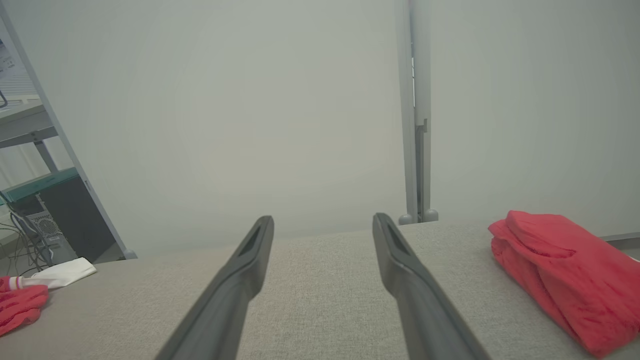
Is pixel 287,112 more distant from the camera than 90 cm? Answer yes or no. no
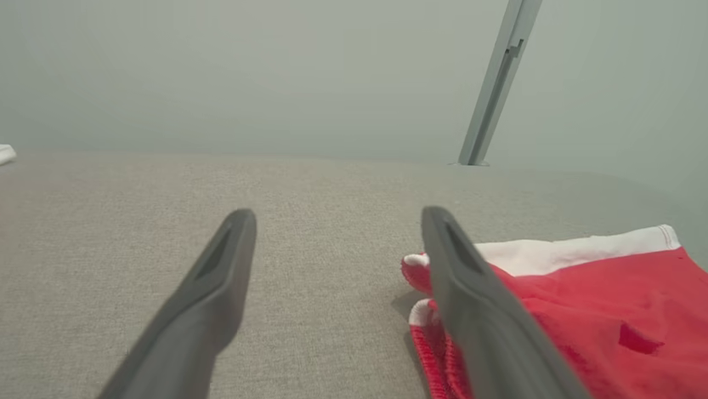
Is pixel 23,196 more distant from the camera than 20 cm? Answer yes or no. yes
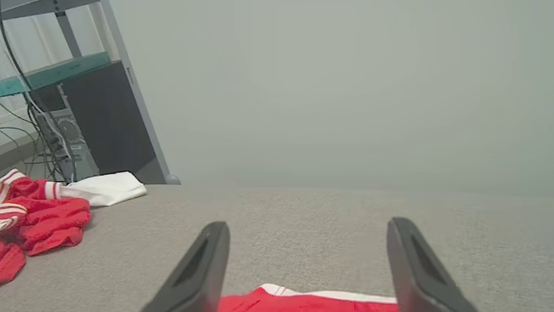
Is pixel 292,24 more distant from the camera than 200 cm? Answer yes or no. no
